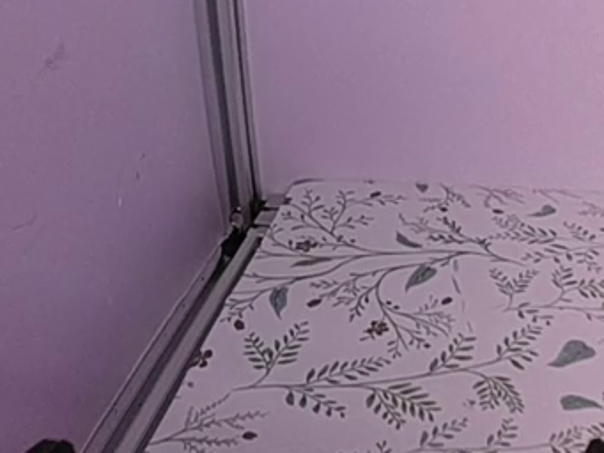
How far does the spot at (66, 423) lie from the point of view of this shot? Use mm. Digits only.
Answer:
318
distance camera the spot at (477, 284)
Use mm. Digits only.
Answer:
386
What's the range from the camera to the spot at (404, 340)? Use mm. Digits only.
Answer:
348
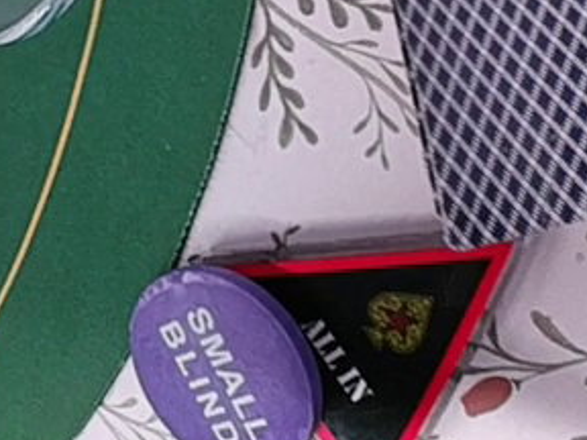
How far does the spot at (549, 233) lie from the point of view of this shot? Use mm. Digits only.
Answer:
128
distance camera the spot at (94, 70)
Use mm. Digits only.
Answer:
150
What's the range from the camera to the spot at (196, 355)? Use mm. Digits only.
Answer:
139
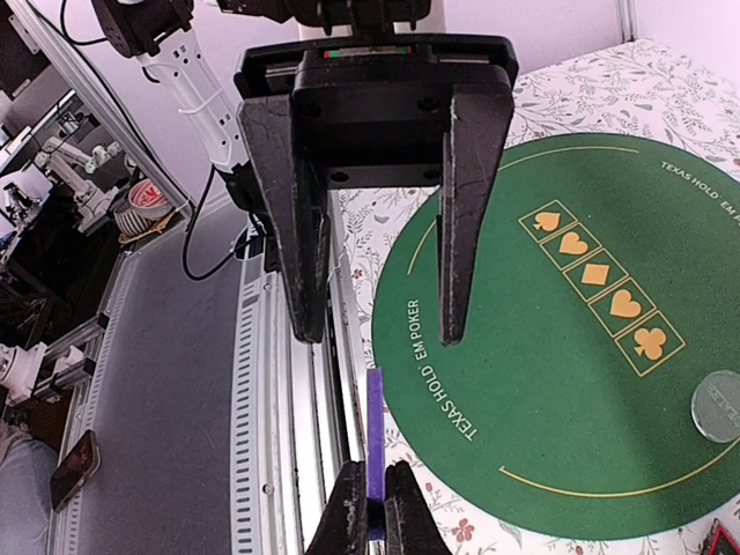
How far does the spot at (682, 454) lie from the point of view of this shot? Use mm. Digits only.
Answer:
218
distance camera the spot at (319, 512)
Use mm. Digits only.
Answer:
315
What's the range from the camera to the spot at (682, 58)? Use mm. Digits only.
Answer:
488
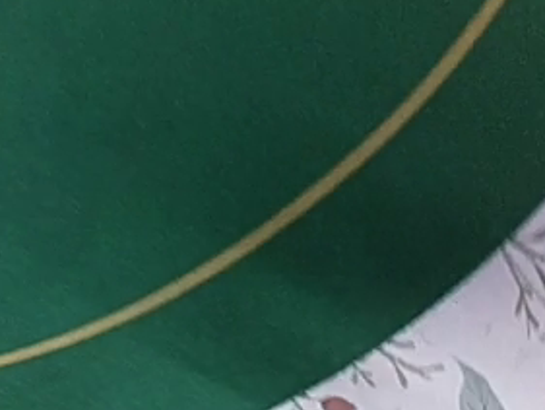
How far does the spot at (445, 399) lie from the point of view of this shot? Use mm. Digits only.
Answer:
148
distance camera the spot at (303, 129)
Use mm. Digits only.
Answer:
131
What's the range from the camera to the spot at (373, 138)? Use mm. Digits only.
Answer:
132
